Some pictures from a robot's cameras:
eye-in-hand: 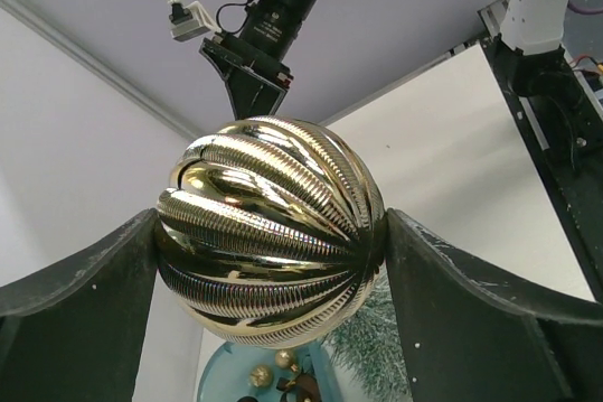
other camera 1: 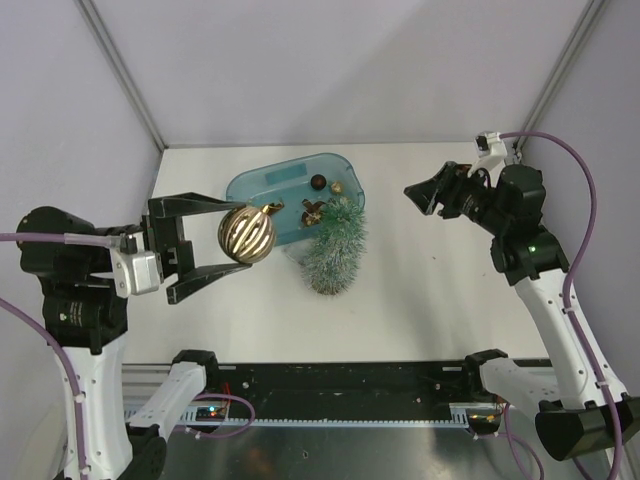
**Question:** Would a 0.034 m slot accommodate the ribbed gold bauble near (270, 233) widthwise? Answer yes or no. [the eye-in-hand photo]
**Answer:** no

